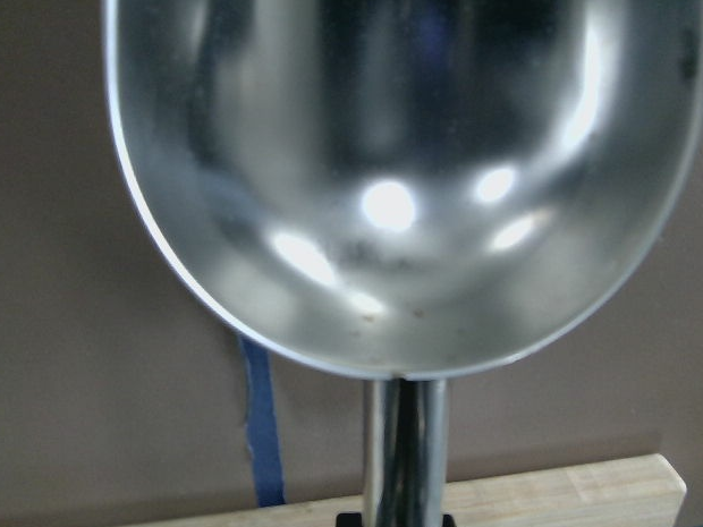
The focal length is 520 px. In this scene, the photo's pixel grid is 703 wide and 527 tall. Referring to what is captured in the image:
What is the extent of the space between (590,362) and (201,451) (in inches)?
5.18

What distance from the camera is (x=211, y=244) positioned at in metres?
0.11

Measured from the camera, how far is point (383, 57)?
118mm

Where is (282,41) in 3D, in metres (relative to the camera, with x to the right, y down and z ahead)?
(-0.015, -0.047, 0.111)

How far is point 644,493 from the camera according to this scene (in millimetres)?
188

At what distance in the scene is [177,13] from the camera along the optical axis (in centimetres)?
10.0

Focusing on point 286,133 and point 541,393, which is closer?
point 286,133

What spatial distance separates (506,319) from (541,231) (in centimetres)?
2.4

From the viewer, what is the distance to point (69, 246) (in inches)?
5.20

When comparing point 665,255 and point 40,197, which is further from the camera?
point 665,255

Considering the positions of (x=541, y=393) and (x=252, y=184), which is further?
(x=541, y=393)

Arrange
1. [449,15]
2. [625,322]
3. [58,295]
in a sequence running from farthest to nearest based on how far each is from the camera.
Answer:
[625,322]
[58,295]
[449,15]

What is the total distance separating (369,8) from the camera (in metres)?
0.11

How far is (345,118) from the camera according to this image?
121mm

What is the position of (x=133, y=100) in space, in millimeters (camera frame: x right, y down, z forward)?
(-41, -31, 98)

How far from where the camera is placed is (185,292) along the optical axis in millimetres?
143

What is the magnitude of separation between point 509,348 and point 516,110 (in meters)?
0.06

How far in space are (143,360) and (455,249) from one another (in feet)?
0.31

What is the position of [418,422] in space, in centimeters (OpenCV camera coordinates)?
(1.3, 3.1, 10.2)

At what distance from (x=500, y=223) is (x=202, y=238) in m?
0.07

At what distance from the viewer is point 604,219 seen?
0.12m

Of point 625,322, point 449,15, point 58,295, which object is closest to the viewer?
point 449,15

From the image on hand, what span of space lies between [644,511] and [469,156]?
6.15 inches
